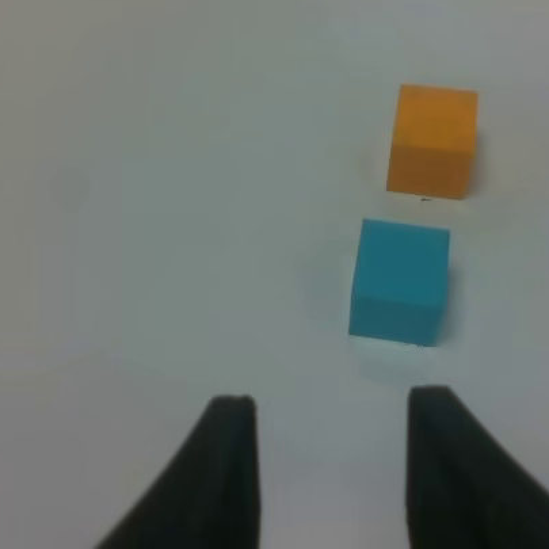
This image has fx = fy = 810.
Viewing the camera frame correctly, on which side of the gripper is the orange cube located at (434, 138), left or right?
Right
If pixel rows were numbered from the bottom of the photo upward, which of the blue cube located at (400, 279) or the orange cube located at (434, 138) would sit on a higher-numbered row?
The orange cube
If a gradient fades the image to black at its bottom edge, which of the orange cube located at (434, 138) or the blue cube located at (400, 279) would be dimmed more?
The blue cube
